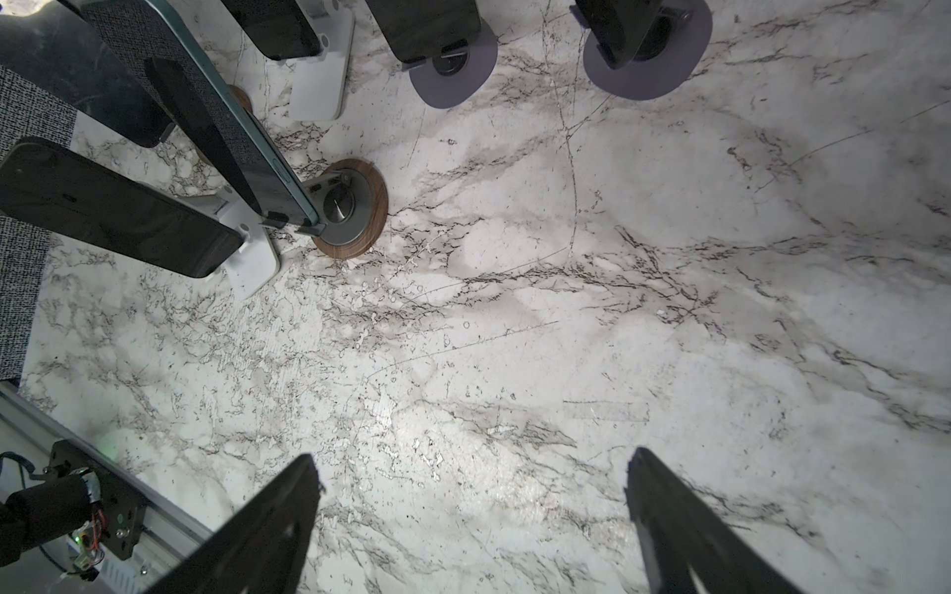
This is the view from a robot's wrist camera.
(1) If I'm the end effector, what's the offset to the black phone at x=74, y=192 from my fingertips? Reply in plain English.
Solution: Along the gripper's own axes, the black phone at x=74, y=192 is offset from the fingertips by 0.293 m left, 0.033 m up and 0.196 m forward.
(2) Before grasping the marble, should you move the gripper right? (Y/N)
Solution: Y
(3) Determine the lateral and vertical displacement of the end effector required to align it with the dark phone at x=272, y=21 in the gripper frame. Reply in plain English.
Solution: Lining the jaws up with the dark phone at x=272, y=21 requires a translation of 0.164 m left and 0.151 m up.
(4) Estimate the distance between the camera and the dark phone at x=272, y=21. Reply in plain English.
Solution: The distance between the lens and the dark phone at x=272, y=21 is 0.294 m.
(5) the depth at the marble? Reply in plain English.
Solution: The camera's distance to the marble comes out to 0.234 m.
